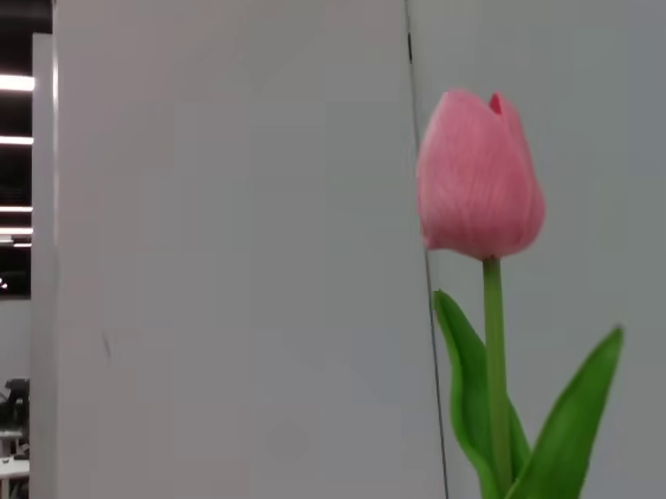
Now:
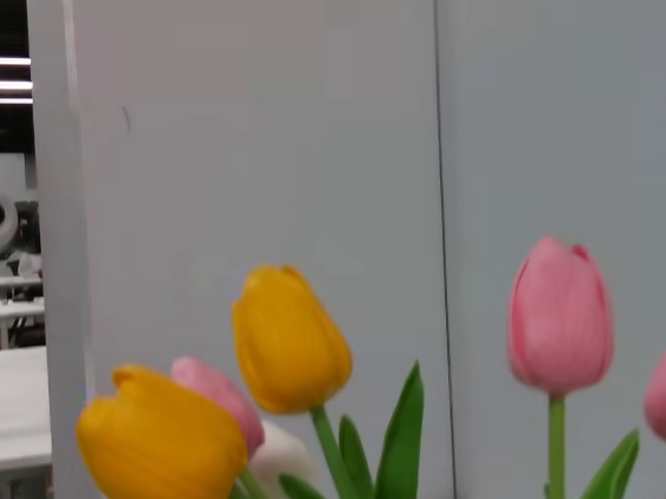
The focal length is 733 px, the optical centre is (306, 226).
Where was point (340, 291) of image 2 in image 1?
out of view
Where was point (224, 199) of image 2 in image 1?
[207, 428]
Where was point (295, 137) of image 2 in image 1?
[283, 358]
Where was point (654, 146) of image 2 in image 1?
[654, 399]
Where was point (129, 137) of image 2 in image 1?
[109, 367]
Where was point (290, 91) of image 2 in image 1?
[278, 311]
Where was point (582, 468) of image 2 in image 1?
out of view
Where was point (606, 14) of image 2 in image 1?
[593, 254]
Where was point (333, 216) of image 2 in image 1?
[323, 441]
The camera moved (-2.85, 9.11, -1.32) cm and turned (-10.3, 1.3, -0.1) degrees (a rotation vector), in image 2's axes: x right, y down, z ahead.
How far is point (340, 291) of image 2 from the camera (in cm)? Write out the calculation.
In image 1: out of view, so can't triangulate
Depth by eye ~ 78.7 cm
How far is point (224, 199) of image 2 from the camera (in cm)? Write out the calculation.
In image 1: (207, 428)
Lens distortion: small
Corrected for the turn = (207, 428) rotated by (10.3, -1.3, 0.1) degrees = (193, 292)
Shift in y = 292 - 199 = 93 px
Pixels from centre = 292 - 226 = 66 px
Depth = (focal length * move down - pixels from centre * move ahead) / shift = (733 * 9.11 - 66 * (-1.32)) / 93 = (6677.63 - (-87.12)) / 93 = 6764.75 / 93 = 72.7 cm
